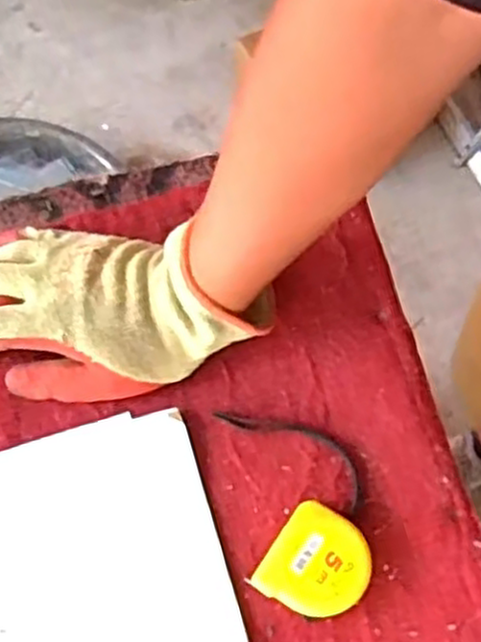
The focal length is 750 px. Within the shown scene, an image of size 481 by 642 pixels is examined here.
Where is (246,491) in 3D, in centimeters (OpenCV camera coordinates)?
(0.4, 12.1, 51.7)

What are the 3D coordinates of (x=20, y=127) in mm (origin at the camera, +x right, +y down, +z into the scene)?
(-410, -349, 1464)

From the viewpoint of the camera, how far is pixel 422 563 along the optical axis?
19.62 inches

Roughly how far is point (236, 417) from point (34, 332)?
0.497 ft

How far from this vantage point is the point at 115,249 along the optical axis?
534mm

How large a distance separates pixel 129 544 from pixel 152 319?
6.04 inches

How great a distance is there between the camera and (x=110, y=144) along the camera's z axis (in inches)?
66.01

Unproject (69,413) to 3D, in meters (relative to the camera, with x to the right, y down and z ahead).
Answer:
(-0.123, 0.068, 0.536)

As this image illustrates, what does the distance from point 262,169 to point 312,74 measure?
6.0cm

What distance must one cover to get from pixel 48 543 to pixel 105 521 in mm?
41

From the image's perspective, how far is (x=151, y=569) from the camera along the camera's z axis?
0.492 meters

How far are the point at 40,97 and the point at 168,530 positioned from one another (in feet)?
4.642

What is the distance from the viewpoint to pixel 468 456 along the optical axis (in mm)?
1286

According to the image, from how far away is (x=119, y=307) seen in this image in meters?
0.499

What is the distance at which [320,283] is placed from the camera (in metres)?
0.575

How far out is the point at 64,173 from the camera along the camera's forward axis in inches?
58.23

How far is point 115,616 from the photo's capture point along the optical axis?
18.79 inches

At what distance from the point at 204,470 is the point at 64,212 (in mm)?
231
